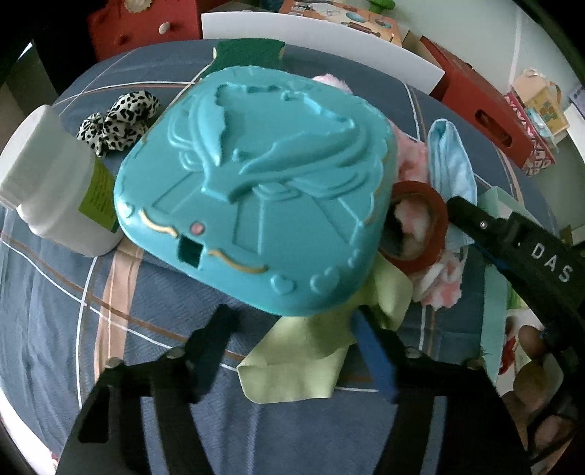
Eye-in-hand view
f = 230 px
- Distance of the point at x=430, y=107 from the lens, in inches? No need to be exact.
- 8 inches
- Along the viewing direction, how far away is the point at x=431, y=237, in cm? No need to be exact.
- 11 centimeters
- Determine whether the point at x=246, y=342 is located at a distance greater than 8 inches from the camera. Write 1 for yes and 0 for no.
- 0
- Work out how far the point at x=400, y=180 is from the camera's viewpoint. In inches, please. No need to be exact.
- 5 inches
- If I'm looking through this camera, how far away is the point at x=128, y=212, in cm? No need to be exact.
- 5 centimeters
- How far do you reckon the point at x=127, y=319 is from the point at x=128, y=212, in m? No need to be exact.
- 0.10 meters
